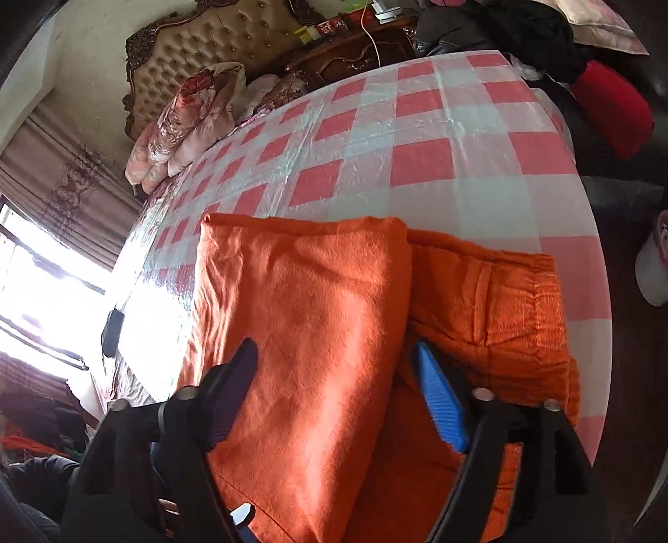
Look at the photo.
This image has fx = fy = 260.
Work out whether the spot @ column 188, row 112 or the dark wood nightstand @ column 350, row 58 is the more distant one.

spot @ column 188, row 112

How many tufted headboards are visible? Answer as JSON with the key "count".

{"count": 1}

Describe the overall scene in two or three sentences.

This is a bedroom seen from a gripper camera, with an orange garment folded on a surface covered in a red and white checked sheet. Behind it are an ornate tufted headboard, floral bedding and a dark wood nightstand. Bright light comes through a curtained window on the left.

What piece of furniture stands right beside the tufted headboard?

A dark wood nightstand

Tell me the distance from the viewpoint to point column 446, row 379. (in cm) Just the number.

7.5

